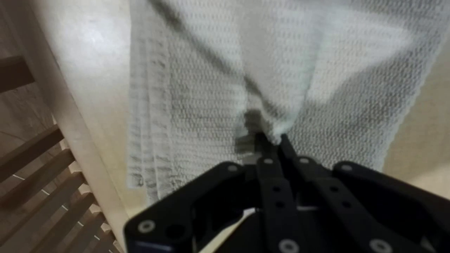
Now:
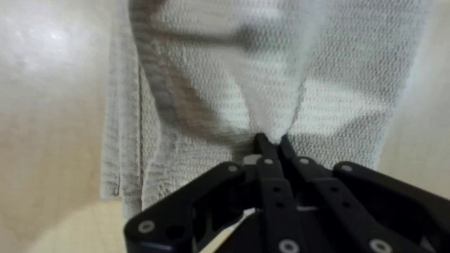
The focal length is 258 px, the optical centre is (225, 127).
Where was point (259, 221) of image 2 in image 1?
on the gripper
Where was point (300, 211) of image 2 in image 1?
on the gripper
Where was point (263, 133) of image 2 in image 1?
moved
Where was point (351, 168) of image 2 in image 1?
on the gripper
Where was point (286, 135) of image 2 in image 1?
moved
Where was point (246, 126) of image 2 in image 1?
moved
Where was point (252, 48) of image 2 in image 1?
out of view
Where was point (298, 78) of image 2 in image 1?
moved
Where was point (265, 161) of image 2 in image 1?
on the gripper
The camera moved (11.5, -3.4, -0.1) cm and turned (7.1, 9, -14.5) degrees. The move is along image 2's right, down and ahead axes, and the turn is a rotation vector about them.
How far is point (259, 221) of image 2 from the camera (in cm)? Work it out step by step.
Same point in image 1: it moves with the camera, so can't triangulate
Estimated depth ≈ 8.8 cm
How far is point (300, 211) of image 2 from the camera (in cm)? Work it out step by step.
Same point in image 1: it moves with the camera, so can't triangulate
Estimated depth ≈ 9.6 cm
